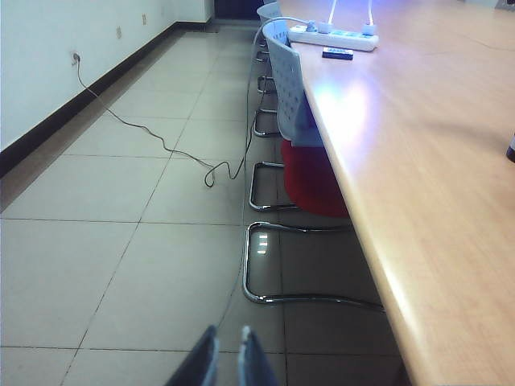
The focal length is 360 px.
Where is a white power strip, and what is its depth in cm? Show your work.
Pixel: (342, 39)
Opposite edges: (289, 32), (377, 44)
Apparent size = √((377 − 289)² + (44 − 32)²) = 89 px
True size ≈ 27.6 cm
Distance = focal length × true size ÷ apparent size = 360 × 27.6 ÷ 89 = 111.6 cm
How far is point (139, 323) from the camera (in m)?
1.181
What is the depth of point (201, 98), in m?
3.038
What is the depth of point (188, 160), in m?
2.121
